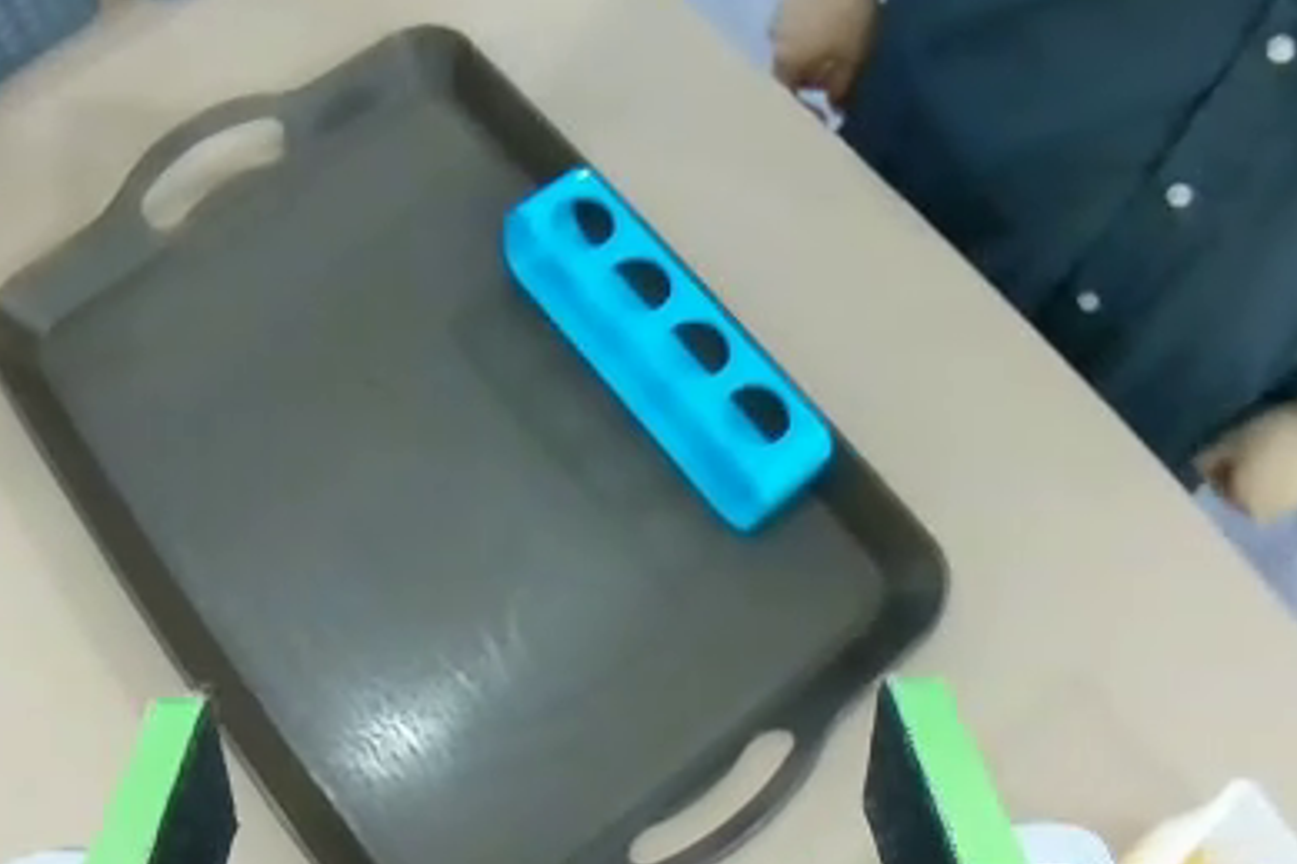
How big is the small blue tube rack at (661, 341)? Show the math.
Real span ≈ 17.1 cm
Opposite edges: (536, 195), (795, 495)
Span in pixels = √((795 - 536)² + (495 - 195)²) = 396 px
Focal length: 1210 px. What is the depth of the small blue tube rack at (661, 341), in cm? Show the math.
Distance from the camera = focal length · real span / span in pixels = 1210 · 17.1 / 396 = 52.2 cm
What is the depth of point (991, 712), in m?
0.50
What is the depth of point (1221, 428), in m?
0.63
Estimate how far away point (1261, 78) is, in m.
0.46
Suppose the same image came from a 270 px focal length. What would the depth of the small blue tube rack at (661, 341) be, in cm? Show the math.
Distance from the camera = focal length · real span / span in pixels = 270 · 17.1 / 396 = 11.7 cm
